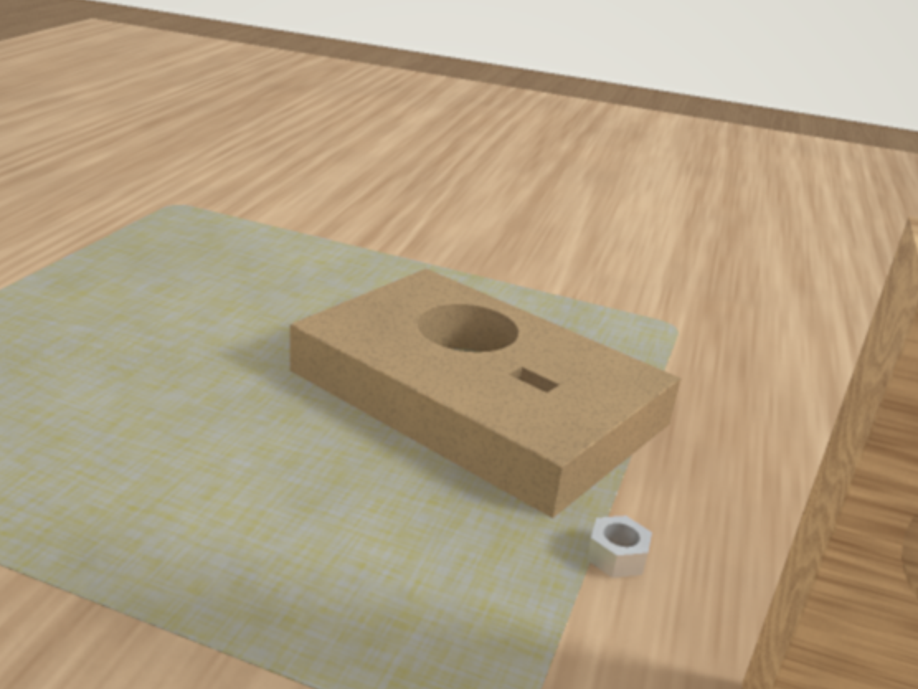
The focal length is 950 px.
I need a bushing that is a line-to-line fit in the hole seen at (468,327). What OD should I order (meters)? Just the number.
0.045

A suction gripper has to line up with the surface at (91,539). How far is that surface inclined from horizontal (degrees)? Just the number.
0

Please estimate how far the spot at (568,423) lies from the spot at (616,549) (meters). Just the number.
0.057

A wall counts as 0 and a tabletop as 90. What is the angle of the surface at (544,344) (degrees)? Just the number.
90

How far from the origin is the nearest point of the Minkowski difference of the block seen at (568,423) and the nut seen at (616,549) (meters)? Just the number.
0.017

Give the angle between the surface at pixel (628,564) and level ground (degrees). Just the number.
90

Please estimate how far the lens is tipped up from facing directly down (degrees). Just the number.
61

